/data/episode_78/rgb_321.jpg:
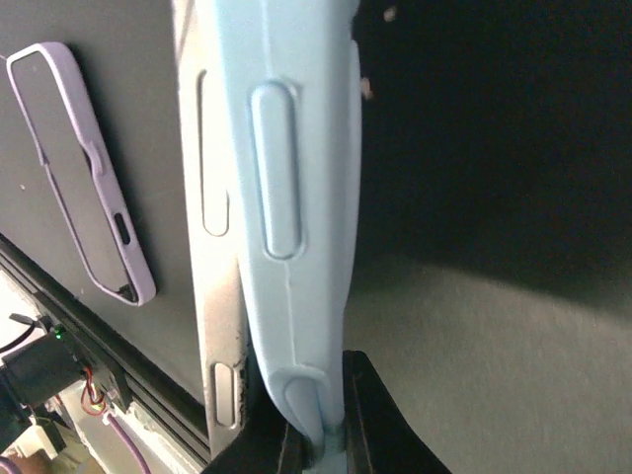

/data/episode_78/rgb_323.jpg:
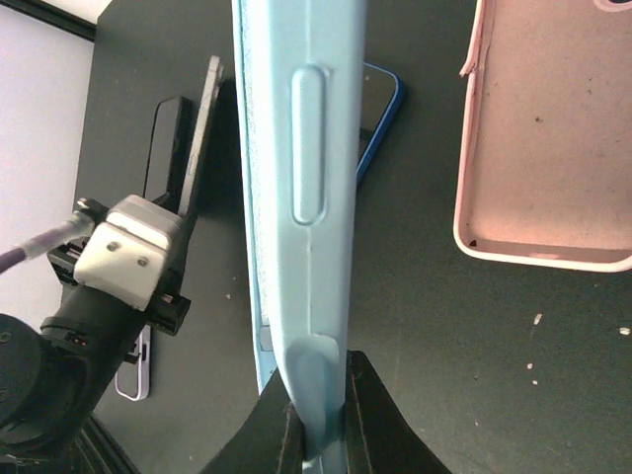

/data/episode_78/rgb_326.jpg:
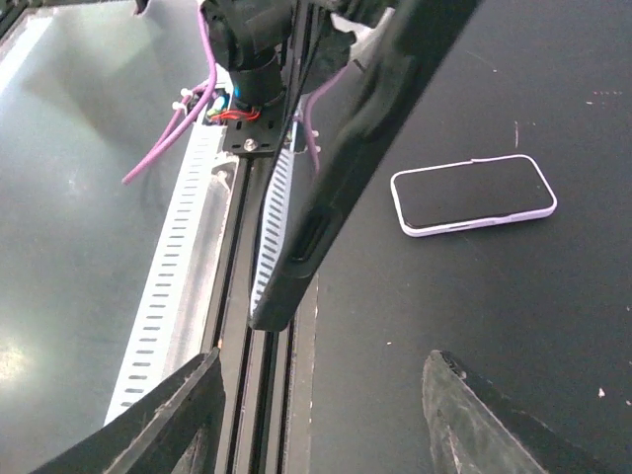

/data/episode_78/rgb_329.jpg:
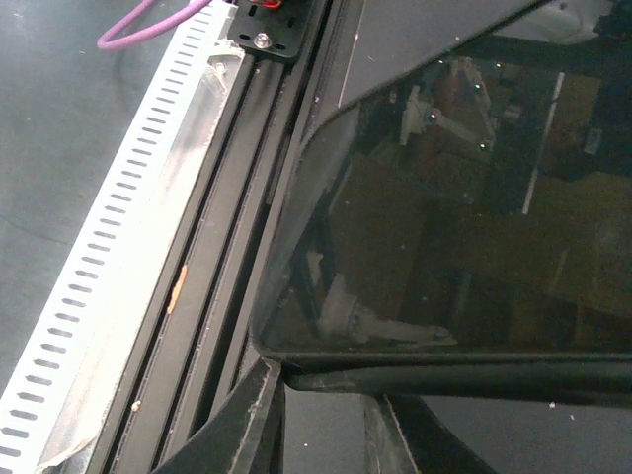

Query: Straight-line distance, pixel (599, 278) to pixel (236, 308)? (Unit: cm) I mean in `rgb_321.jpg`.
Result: 7.9 centimeters
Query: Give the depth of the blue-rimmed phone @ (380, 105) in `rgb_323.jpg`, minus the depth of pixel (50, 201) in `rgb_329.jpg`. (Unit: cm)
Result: -7.0 centimeters
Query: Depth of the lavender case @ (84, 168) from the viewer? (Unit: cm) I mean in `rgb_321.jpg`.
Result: 20.7 centimeters
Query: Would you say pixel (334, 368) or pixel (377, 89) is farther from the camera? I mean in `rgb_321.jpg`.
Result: pixel (377, 89)
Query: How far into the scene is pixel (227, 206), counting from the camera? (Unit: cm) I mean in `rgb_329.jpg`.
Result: 32.2 centimeters
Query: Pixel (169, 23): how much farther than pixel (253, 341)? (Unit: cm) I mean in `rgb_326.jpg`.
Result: 29.4 centimeters
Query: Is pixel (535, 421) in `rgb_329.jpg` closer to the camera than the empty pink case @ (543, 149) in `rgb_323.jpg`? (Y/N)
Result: N
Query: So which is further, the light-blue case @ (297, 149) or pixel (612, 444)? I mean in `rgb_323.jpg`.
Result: pixel (612, 444)
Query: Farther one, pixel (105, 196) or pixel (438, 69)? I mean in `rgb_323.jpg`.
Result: pixel (105, 196)
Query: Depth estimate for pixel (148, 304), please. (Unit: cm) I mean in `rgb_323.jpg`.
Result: 27.6 centimeters
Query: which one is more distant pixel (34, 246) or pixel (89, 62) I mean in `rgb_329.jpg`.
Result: pixel (89, 62)
